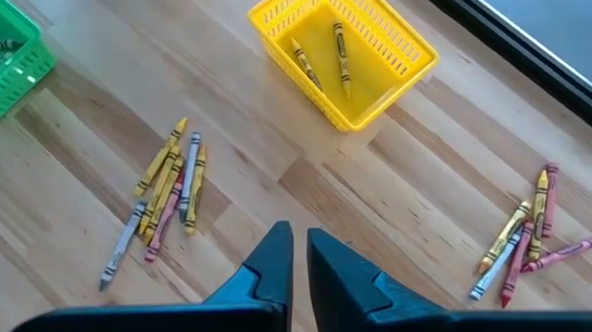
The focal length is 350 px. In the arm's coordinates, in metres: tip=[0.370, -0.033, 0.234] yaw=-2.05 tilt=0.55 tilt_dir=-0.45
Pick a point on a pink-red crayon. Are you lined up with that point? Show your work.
Pink-red crayon: at (590, 243)
Going straight down, the gripper lands at: (289, 245)
Gap right in the picture ≈ 0.306 m
Gap up in the picture ≈ 0.001 m
Picture right, in the arm's axes = (cos(yaw), sin(yaw)) = (cos(-2.05), sin(-2.05)) = (-0.461, -0.887)
Picture up, in the arm's axes = (-sin(yaw), cos(yaw)) = (0.887, -0.461)
Move = gap right × picture right + gap up × picture up = 0.306 × (-0.461, -0.887) + 0.001 × (0.887, -0.461) = (-0.140, -0.272) m
Goal = tip + move = (0.370, -0.033) + (-0.140, -0.272) = (0.230, -0.305) m
Distance to move = √((-0.140)² + (-0.272)²) = 0.306 m
Lined up (within 0.02 m)? 0.306 ≥ 0.02, so no
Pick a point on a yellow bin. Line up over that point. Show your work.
Yellow bin: at (392, 55)
Going straight down, the gripper lands at: (289, 245)
Gap right in the picture ≈ 0.109 m
Gap up in the picture ≈ 0.194 m
Picture right, in the arm's axes = (cos(yaw), sin(yaw)) = (cos(-2.05), sin(-2.05)) = (-0.461, -0.887)
Picture up, in the arm's axes = (-sin(yaw), cos(yaw)) = (0.887, -0.461)
Move = gap right × picture right + gap up × picture up = 0.109 × (-0.461, -0.887) + 0.194 × (0.887, -0.461) = (0.122, -0.186) m
Goal = tip + move = (0.370, -0.033) + (0.122, -0.186) = (0.492, -0.219) m
Distance to move = √(0.122² + (-0.186)²) = 0.222 m
Lined up before the move (within 0.02 m)? 0.222 ≥ 0.02, so no
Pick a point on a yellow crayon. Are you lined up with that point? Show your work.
Yellow crayon: at (493, 253)
Going straight down, the gripper lands at: (289, 245)
Gap right in the picture ≈ 0.205 m
Gap up in the picture ≈ -0.008 m
Picture right, in the arm's axes = (cos(yaw), sin(yaw)) = (cos(-2.05), sin(-2.05)) = (-0.461, -0.887)
Picture up, in the arm's axes = (-sin(yaw), cos(yaw)) = (0.887, -0.461)
Move = gap right × picture right + gap up × picture up = 0.205 × (-0.461, -0.887) + (-0.008) × (0.887, -0.461) = (-0.102, -0.178) m
Goal = tip + move = (0.370, -0.033) + (-0.102, -0.178) = (0.268, -0.211) m
Distance to move = √((-0.102)² + (-0.178)²) = 0.205 m
Lined up (within 0.02 m)? 0.205 ≥ 0.02, so no
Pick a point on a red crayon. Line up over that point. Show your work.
Red crayon: at (552, 168)
Going straight down, the gripper lands at: (289, 245)
Gap right in the picture ≈ 0.278 m
Gap up in the picture ≈ 0.079 m
Picture right, in the arm's axes = (cos(yaw), sin(yaw)) = (cos(-2.05), sin(-2.05)) = (-0.461, -0.887)
Picture up, in the arm's axes = (-sin(yaw), cos(yaw)) = (0.887, -0.461)
Move = gap right × picture right + gap up × picture up = 0.278 × (-0.461, -0.887) + 0.079 × (0.887, -0.461) = (-0.058, -0.283) m
Goal = tip + move = (0.370, -0.033) + (-0.058, -0.283) = (0.312, -0.316) m
Distance to move = √((-0.058)² + (-0.283)²) = 0.289 m
Lined up before the move (within 0.02 m)? 0.289 ≥ 0.02, so no
